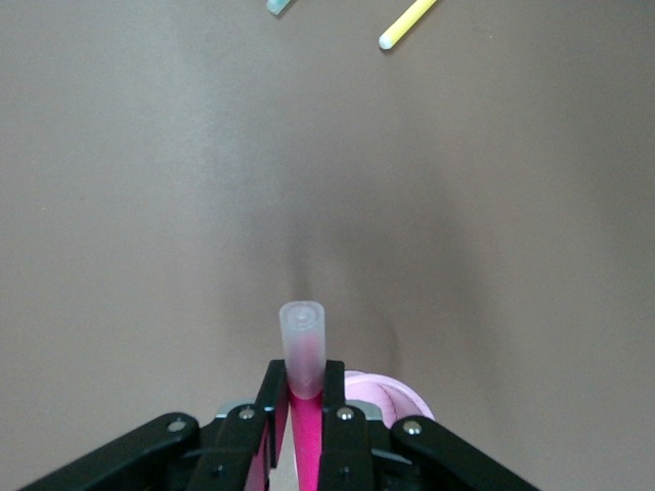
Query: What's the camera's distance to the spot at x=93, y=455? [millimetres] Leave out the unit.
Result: 99
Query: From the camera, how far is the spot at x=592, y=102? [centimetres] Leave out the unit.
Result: 41.8
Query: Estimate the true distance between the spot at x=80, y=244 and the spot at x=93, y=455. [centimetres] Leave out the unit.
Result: 30.2
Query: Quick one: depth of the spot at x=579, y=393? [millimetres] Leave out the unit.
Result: 347
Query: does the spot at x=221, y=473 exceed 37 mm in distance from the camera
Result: Yes.
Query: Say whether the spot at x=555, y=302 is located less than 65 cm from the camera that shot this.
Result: Yes.
